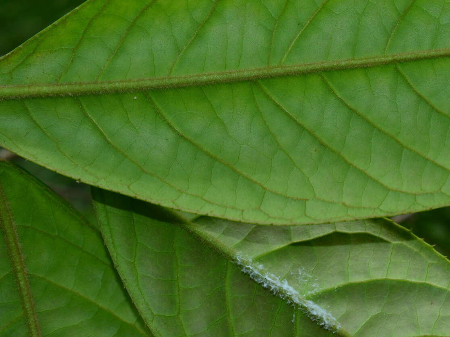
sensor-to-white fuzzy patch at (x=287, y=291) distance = 13.0 centimetres
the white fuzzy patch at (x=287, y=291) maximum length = 2.2 centimetres
